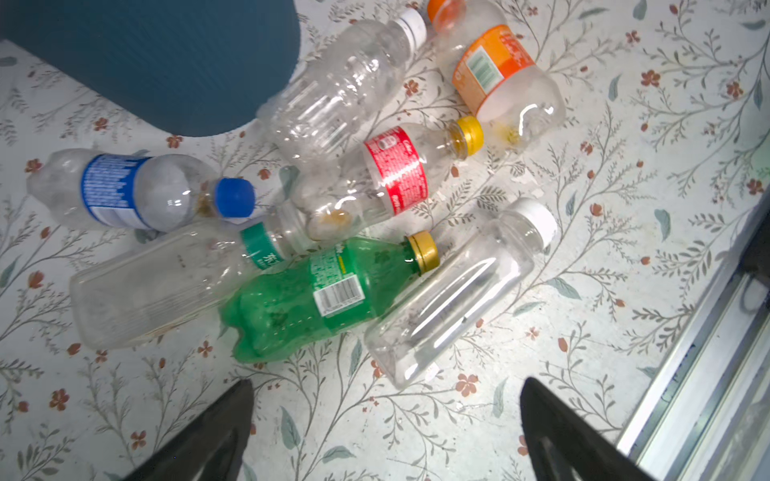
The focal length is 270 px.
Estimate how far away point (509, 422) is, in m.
0.220
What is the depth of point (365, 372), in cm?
22.9
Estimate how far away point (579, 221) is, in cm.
24.5
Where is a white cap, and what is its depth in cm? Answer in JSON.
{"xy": [527, 207], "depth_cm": 19.6}
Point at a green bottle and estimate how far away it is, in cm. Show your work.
Pixel: (341, 287)
Opposite edges: (238, 331), (436, 248)
Span in pixels = √((436 - 238)² + (331 - 248)²) = 215 px
Real span ≈ 14.8 cm
Depth = focal length × real span / span in pixels = 270 × 14.8 / 215 = 18.6 cm
